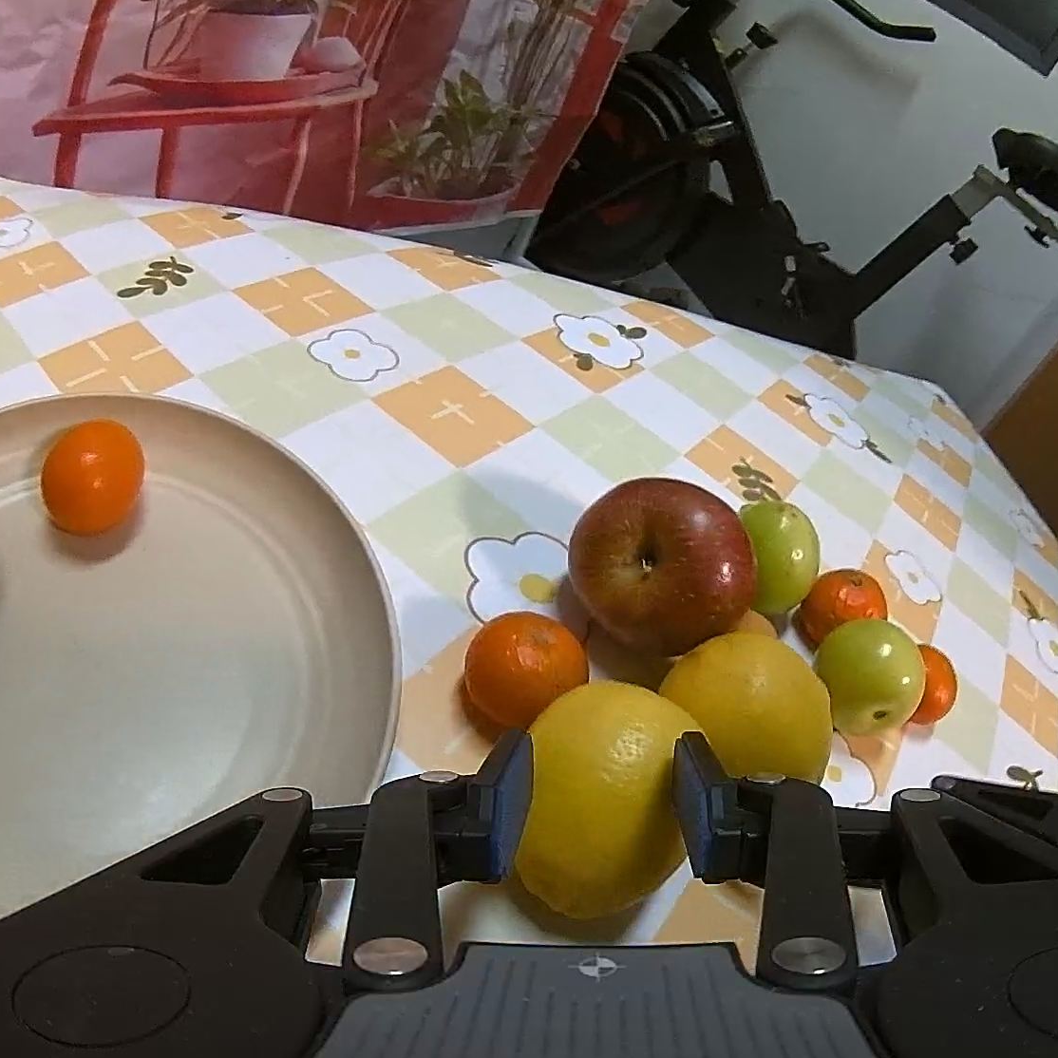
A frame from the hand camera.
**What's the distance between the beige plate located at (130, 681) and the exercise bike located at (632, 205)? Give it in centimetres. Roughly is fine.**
134 cm

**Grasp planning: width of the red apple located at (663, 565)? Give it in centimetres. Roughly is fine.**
About 6 cm.

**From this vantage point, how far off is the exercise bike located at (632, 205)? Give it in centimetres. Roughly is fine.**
Depth: 126 cm.

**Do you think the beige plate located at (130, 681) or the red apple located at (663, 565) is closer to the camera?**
The beige plate is closer.

